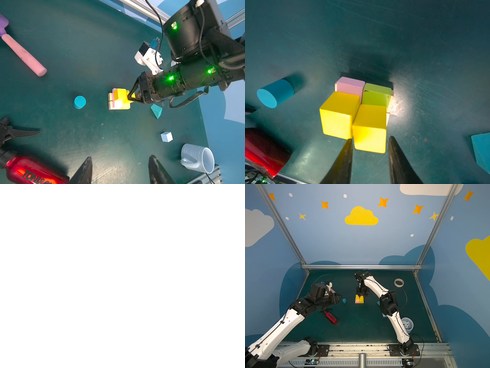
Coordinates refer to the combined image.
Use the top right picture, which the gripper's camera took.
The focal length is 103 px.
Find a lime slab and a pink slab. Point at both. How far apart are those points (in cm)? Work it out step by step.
Lime slab: pixel (376, 95), depth ≈ 10.9 cm
Pink slab: pixel (350, 86), depth ≈ 11.0 cm
Difference in the image plane ≈ 2.8 cm
Depth difference = 11.0 - 10.9 = 0.1 cm
Distance = sqrt(difference in the image plane^2 + depth difference^2) = sqrt(2.8^2 + 0.1^2) = 2.8 cm
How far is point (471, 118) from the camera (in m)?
0.131
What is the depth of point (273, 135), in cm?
23.7
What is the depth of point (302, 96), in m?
0.170
